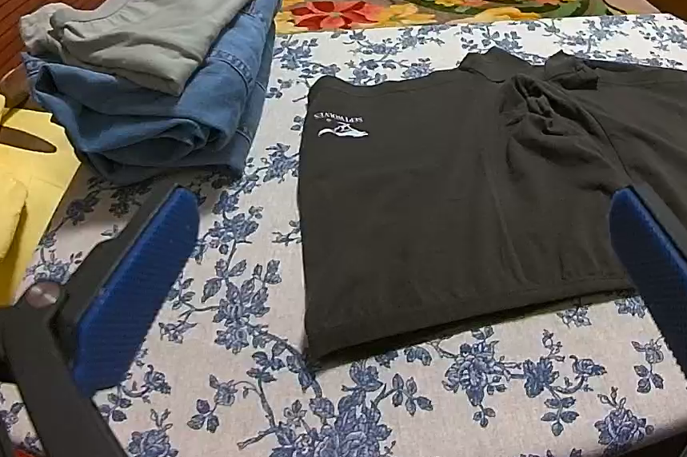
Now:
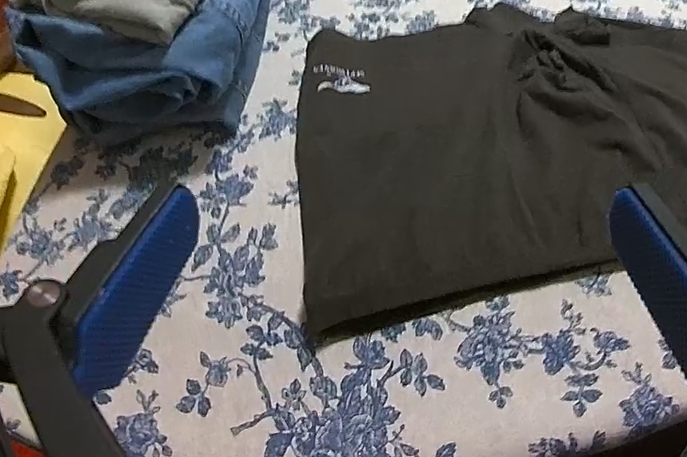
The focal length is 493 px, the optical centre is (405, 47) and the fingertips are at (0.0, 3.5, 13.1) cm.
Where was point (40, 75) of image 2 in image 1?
[57, 119]
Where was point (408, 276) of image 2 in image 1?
[401, 307]
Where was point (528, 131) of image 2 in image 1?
[516, 173]
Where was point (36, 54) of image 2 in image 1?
[54, 100]
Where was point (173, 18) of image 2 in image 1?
[183, 70]
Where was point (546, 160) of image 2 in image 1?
[533, 201]
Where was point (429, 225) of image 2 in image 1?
[421, 262]
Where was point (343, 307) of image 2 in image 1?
[341, 335]
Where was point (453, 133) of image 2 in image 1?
[445, 175]
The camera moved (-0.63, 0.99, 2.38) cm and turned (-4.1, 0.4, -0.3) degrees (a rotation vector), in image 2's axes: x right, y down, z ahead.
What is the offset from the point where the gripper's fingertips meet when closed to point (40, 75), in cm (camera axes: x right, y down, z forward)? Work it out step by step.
Same point in image 1: (57, 119)
Lens distortion: too large to triangulate
Depth ≈ 24.2 cm
Right of the camera ≈ -22.5 cm
Down from the camera ≈ 1.7 cm
From the fingertips = (right, down, depth) - fingertips = (-22.5, 1.7, 24.2) - (0.0, 3.5, 13.1) = (-22.5, -1.8, 11.1) cm
Is that point where the fingertips would close? no
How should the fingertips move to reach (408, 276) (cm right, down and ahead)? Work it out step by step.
Same point in image 1: (401, 307)
Lens distortion: too large to triangulate
Depth ≈ 22.5 cm
Right of the camera ≈ 0.1 cm
Down from the camera ≈ 11.3 cm
From the fingertips = (right, down, depth) - fingertips = (0.1, 11.3, 22.5) - (0.0, 3.5, 13.1) = (0.1, 7.8, 9.4) cm
Is that point where the fingertips would close? no
